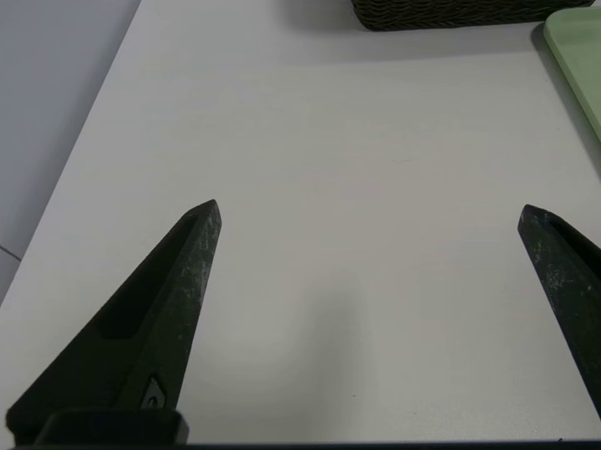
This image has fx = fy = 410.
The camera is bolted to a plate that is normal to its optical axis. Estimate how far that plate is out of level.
approx. 35°
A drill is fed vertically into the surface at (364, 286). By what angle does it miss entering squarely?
approx. 0°
